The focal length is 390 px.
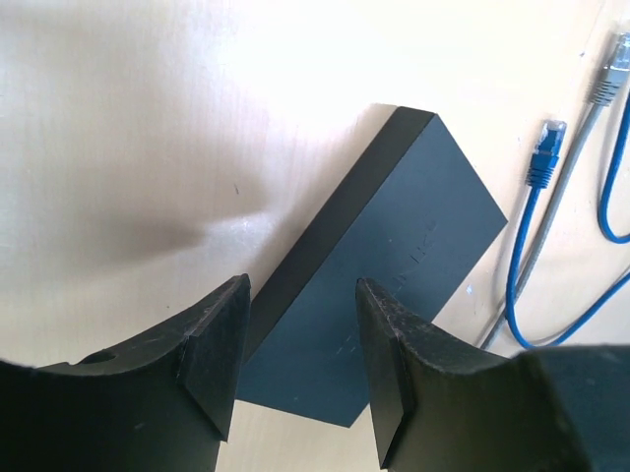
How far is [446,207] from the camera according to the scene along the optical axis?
19.6 cm

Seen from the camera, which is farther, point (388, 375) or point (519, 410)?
point (388, 375)

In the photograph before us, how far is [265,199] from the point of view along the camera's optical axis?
0.172 meters

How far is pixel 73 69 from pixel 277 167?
8.0 cm

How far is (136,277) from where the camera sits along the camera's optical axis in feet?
0.517

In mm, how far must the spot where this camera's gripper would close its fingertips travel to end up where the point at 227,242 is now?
44

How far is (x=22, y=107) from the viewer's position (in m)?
0.118

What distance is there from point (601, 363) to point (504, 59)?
0.222m

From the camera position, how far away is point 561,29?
0.726 feet

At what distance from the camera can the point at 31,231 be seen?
13.2 centimetres

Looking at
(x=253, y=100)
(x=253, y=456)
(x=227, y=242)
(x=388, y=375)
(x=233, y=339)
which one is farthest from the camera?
(x=253, y=456)

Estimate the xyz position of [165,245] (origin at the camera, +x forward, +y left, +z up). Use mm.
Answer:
(158, 63, -2)

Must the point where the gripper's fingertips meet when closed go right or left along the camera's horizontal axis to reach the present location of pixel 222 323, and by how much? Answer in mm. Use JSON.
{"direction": "left", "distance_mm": 22}

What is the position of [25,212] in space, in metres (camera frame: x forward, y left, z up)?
(0.129, 0.099, 0.010)

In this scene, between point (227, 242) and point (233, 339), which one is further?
point (227, 242)

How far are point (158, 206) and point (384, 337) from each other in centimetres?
10.5

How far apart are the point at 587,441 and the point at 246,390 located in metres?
0.150

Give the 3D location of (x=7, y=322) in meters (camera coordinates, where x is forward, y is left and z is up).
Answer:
(0.140, 0.114, -0.030)

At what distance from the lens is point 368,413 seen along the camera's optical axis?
11.38 inches

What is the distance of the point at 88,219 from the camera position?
140 millimetres

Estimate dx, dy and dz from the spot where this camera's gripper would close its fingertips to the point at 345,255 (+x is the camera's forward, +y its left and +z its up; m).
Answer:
(0.014, -0.017, 0.010)

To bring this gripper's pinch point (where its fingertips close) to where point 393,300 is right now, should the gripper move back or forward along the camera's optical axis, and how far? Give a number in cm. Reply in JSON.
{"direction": "back", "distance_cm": 3.5}

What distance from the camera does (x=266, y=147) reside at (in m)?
0.162

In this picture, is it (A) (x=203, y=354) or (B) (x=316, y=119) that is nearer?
(A) (x=203, y=354)

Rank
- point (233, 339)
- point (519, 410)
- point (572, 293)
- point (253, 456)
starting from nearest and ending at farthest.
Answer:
1. point (519, 410)
2. point (233, 339)
3. point (253, 456)
4. point (572, 293)

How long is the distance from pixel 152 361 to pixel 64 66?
0.103 metres

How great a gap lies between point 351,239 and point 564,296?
318 mm
